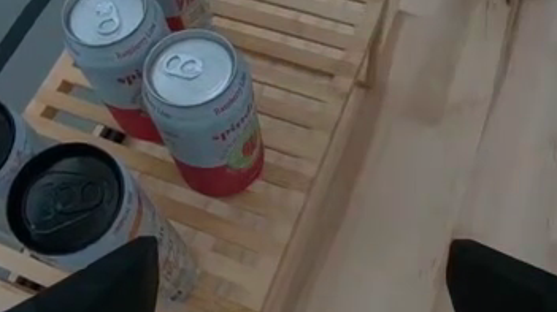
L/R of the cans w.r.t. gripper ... Left.
